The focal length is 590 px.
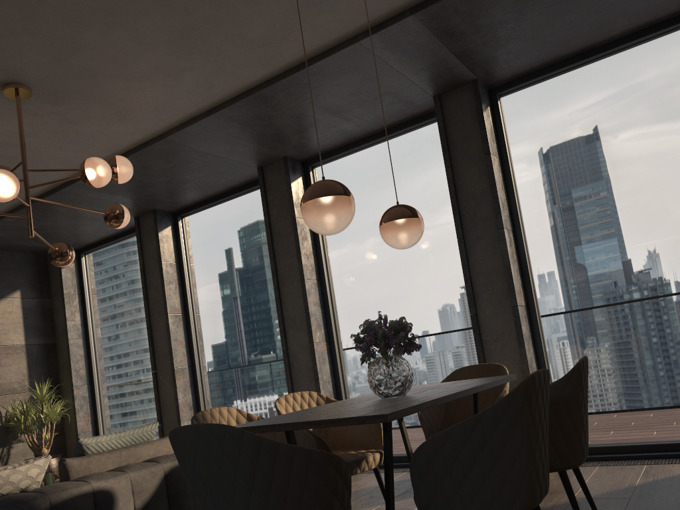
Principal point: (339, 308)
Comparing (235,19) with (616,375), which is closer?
(235,19)

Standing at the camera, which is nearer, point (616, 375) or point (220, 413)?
point (220, 413)

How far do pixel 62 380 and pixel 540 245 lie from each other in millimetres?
6203

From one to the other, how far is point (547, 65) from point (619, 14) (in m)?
0.66

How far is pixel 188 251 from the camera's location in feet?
22.2

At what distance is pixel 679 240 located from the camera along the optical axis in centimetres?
409

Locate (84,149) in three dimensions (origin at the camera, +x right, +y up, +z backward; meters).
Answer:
(-2.14, 1.34, -4.91)

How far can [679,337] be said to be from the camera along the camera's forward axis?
4.08 metres

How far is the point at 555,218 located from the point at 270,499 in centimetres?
359

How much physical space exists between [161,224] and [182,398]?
6.49ft

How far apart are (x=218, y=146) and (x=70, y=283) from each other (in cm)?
371

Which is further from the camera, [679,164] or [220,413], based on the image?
[679,164]

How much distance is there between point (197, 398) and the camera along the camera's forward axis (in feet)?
21.7

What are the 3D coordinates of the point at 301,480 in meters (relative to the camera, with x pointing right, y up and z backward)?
(-0.12, -0.53, -1.80)

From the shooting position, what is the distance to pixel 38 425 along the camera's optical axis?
735cm

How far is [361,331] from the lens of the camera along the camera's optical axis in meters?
2.81

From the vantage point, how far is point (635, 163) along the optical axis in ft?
13.9

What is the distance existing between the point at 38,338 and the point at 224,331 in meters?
2.84

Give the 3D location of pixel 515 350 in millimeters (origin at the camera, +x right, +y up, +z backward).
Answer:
(1330, -314, -4439)

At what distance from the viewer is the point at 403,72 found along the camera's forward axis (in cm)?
431

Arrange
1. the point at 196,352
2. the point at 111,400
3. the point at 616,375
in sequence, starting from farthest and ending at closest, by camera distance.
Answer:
1. the point at 111,400
2. the point at 196,352
3. the point at 616,375

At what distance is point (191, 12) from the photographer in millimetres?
3342

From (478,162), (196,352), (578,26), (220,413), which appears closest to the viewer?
(220,413)
